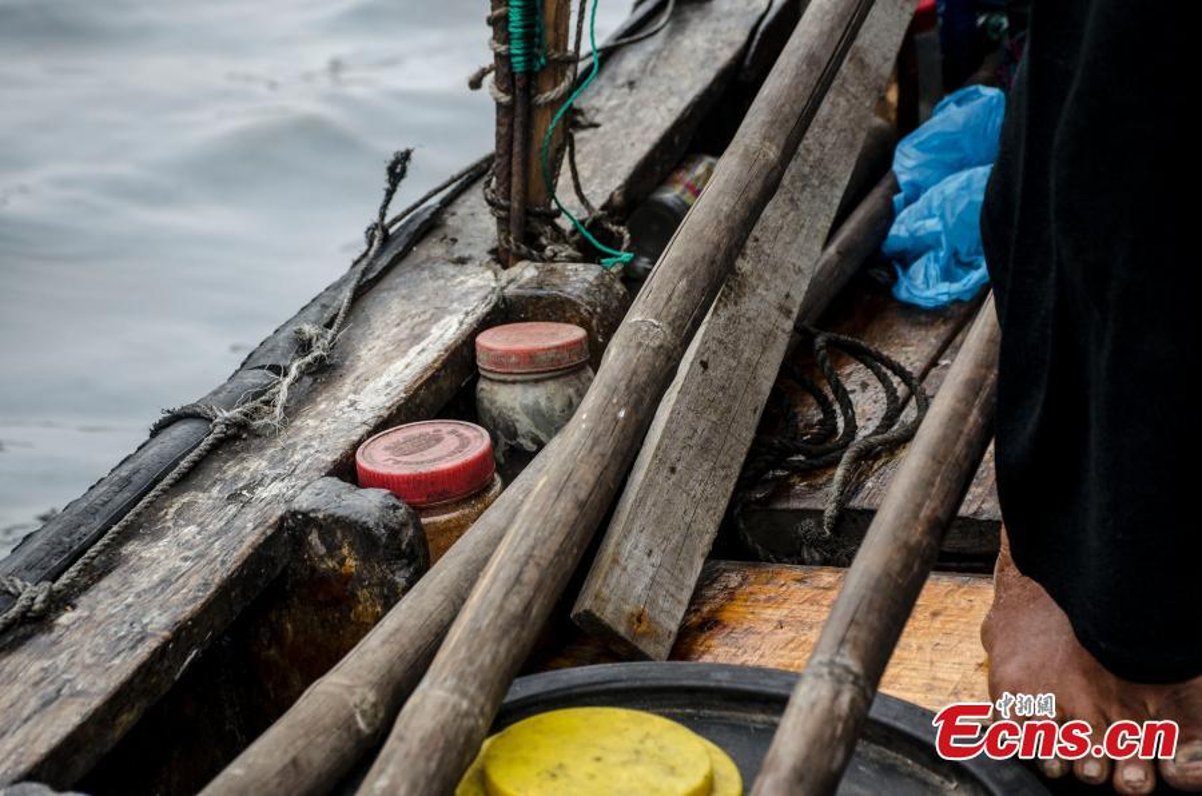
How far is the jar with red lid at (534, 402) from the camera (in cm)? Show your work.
Edges: (534, 321), (534, 453)
True size: about 25.4 cm
Apparent size = 453 - 321 = 132 px
Focal length: about 1230 px
Depth = focal length * true size / apparent size = 1230 * 25.4 / 132 = 236.7 cm
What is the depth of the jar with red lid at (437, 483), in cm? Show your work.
Edges: (368, 439), (457, 539)
True size: about 22.8 cm
Apparent size = sqrt((457 - 368)^2 + (539 - 439)^2) = 134 px
Depth = focal length * true size / apparent size = 1230 * 22.8 / 134 = 209.3 cm
